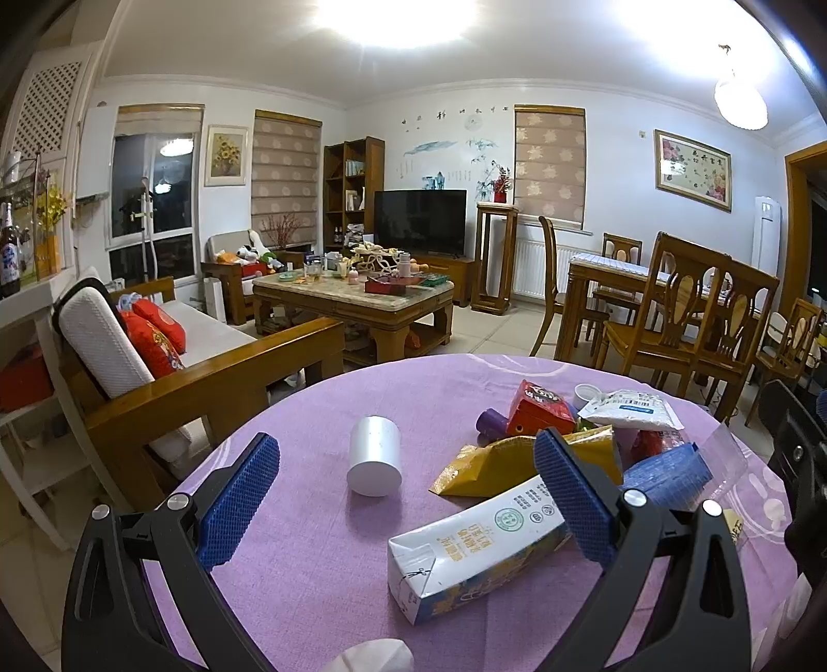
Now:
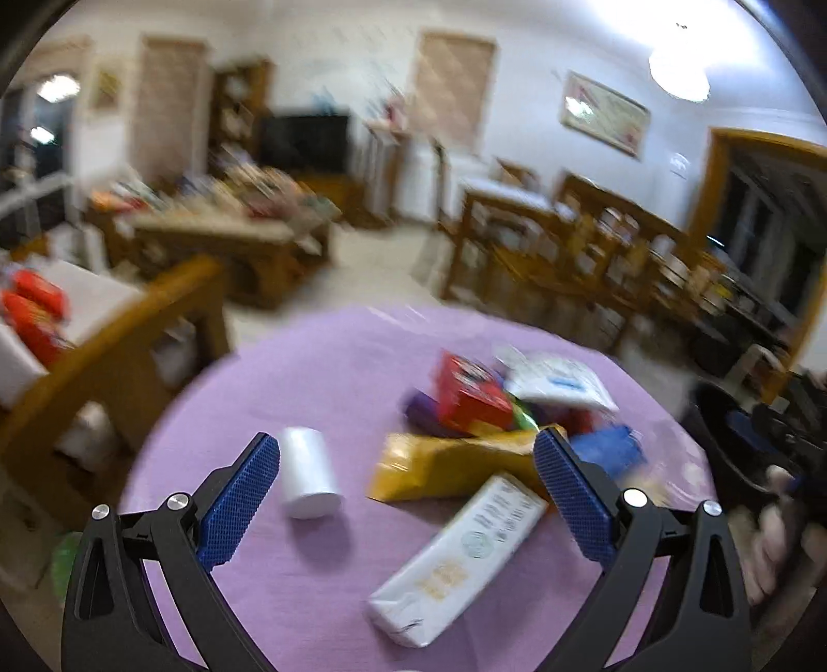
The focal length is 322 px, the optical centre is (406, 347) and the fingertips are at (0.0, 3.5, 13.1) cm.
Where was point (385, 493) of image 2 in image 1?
[444, 488]
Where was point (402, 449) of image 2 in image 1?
[468, 453]
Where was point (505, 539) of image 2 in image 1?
[539, 521]
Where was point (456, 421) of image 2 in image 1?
[521, 429]
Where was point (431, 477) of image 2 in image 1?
[487, 473]
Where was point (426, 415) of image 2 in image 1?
[497, 430]
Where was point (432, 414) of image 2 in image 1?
[501, 428]
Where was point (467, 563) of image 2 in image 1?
[495, 533]
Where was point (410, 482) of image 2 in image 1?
[468, 477]
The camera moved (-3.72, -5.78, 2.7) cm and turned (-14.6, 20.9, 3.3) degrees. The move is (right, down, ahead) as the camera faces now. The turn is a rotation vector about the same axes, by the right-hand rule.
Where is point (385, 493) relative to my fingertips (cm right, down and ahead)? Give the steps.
Same point in image 1: (444, 488)
Lens distortion: small
Without the rotation = (444, 488) rotated by (14.6, -20.9, -3.3) degrees = (331, 400)
Disparity in y = 400 − 493 = -93 px
Pixels from centre = 400 − 347 = 53 px
Depth = (focal length × move down − pixels from centre × move ahead) ÷ disparity = (322 × (-5.78) − 53 × 2.7) ÷ (-93) = (-1861.16 − 143.1) ÷ (-93) = -2004.26 ÷ (-93) = 21.6 cm
Right of the camera ≈ -1.5 cm
Down from the camera ≈ 10.6 cm
Offset = (right, down, depth) − fingertips = (-1.5, 10.6, 21.6) − (0.0, 3.5, 13.1) = (-1.5, 7.1, 8.5) cm
Between the fingers? no
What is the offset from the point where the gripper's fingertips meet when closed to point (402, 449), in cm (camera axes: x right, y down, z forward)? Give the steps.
Same point in image 1: (468, 453)
Lens distortion: small
Without the rotation = (468, 453) rotated by (14.6, -20.9, -3.3) degrees = (352, 366)
Disparity in y = 366 − 449 = -83 px
Pixels from centre = 366 − 347 = 19 px
Depth = (focal length × move down − pixels from centre × move ahead) ÷ disparity = (322 × (-5.78) − 19 × 2.7) ÷ (-83) = (-1861.16 − 51.3) ÷ (-83) = -1912.46 ÷ (-83) = 23.0 cm
Right of the camera ≈ -0.3 cm
Down from the camera ≈ 7.6 cm
Offset = (right, down, depth) − fingertips = (-0.3, 7.6, 23.0) − (0.0, 3.5, 13.1) = (-0.3, 4.1, 9.9) cm
Between the fingers? no
